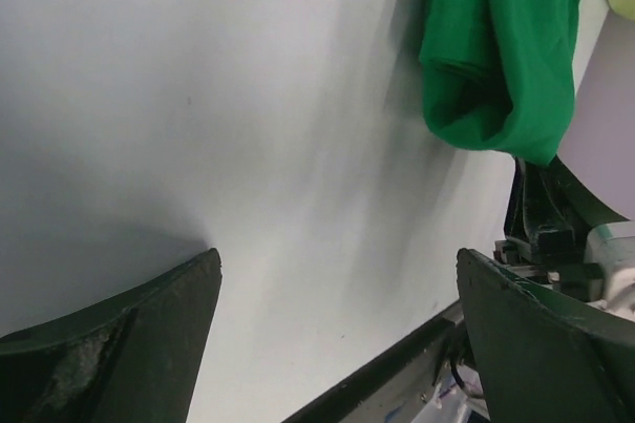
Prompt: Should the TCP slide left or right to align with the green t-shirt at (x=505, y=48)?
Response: The green t-shirt at (x=505, y=48)? right.

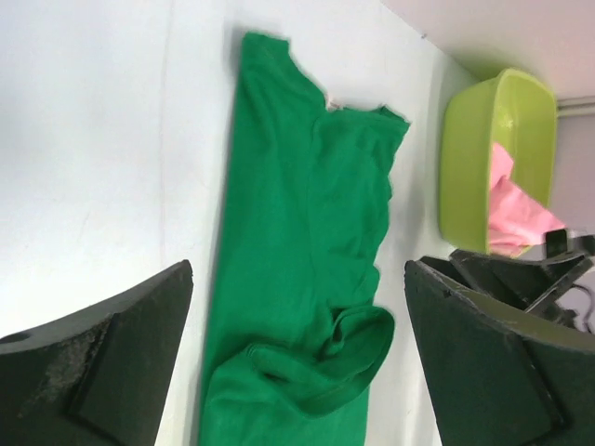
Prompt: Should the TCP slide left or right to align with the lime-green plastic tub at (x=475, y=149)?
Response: The lime-green plastic tub at (x=475, y=149)? right.

